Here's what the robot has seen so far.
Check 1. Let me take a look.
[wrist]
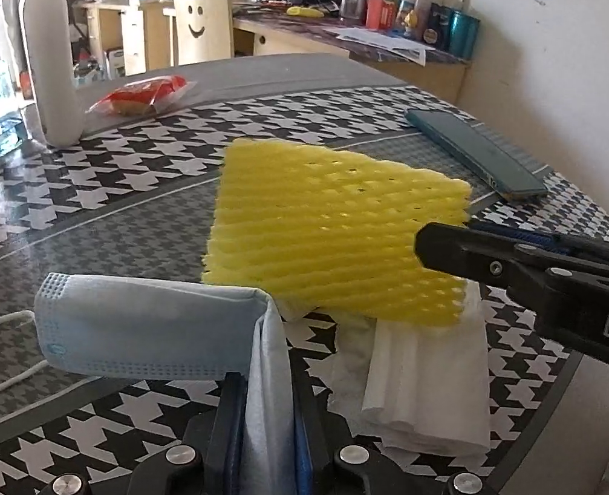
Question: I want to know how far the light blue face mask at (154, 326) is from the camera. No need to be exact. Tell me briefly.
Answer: Its depth is about 0.11 m.

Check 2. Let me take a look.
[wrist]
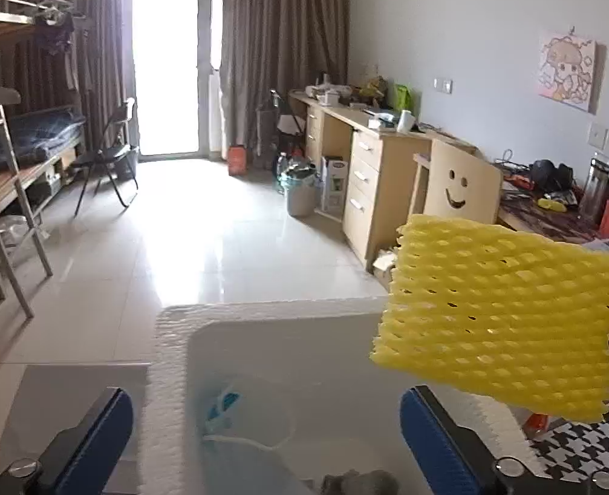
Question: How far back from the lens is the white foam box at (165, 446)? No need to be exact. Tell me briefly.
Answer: I'd say 0.12 m.

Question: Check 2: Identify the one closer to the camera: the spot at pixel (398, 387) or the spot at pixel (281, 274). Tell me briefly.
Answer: The closer one is the spot at pixel (398, 387).

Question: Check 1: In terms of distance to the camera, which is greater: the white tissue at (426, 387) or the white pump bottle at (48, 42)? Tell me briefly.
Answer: The white pump bottle, by depth.

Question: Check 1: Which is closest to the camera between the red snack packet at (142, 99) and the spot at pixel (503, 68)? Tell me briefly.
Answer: the red snack packet at (142, 99)

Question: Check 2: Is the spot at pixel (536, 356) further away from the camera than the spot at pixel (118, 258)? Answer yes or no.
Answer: No

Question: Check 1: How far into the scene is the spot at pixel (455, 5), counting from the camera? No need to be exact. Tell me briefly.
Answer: I'd estimate 0.93 m.

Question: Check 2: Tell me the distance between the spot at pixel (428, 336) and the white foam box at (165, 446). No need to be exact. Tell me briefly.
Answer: About 0.11 m.

